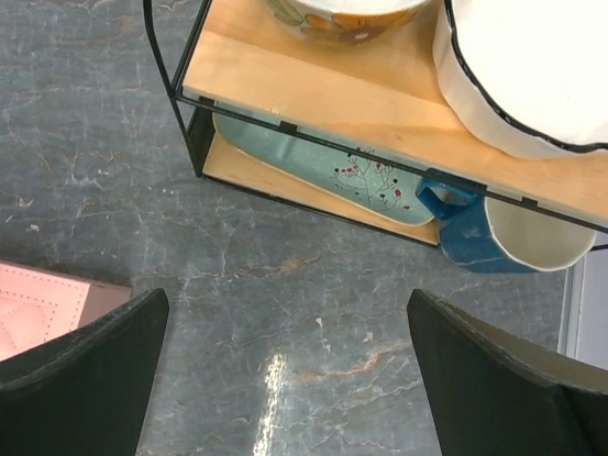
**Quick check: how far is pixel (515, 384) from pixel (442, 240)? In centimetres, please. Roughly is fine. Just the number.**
30

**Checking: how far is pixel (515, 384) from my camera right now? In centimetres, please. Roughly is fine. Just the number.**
8

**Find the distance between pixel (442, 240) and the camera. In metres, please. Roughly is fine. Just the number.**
0.37

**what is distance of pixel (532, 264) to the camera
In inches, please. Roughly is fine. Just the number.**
11

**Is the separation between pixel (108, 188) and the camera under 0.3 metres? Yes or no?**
No.

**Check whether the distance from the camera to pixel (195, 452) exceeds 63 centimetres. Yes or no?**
No.

